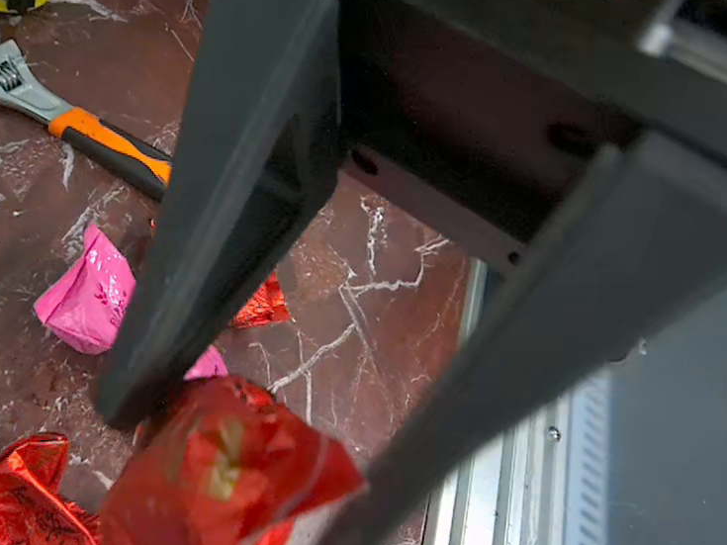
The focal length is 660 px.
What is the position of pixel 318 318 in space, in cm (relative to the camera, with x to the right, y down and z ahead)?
(-3.2, 2.8, 43.2)

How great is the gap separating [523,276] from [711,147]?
1.07 inches

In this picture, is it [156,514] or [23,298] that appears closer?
[156,514]

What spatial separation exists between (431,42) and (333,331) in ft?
1.099

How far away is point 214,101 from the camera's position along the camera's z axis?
0.106 metres

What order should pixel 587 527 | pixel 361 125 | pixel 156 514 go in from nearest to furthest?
pixel 156 514
pixel 361 125
pixel 587 527

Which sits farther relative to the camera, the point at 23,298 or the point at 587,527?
the point at 587,527

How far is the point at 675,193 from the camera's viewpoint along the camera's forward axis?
9.6 cm

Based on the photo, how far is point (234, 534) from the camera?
8.6 cm

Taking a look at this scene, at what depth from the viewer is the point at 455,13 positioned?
0.342 feet

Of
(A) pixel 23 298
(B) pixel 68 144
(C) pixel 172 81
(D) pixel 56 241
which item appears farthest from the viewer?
(C) pixel 172 81

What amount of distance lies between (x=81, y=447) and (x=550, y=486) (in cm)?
31.3

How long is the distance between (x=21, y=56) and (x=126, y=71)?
0.074 metres

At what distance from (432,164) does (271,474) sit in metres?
0.075

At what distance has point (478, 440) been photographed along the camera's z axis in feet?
0.333

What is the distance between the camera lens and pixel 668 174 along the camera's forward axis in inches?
3.80

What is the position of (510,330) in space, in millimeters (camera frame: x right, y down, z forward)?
(19, 8, 100)

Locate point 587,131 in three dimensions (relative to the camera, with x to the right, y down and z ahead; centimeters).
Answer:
(3.1, -1.9, 10.7)

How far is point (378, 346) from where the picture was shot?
45.1cm

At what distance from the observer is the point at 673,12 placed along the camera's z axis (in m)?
0.106

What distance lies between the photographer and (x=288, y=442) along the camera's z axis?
96 millimetres

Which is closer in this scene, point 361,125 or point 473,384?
point 473,384

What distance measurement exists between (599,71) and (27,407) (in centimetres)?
29.7
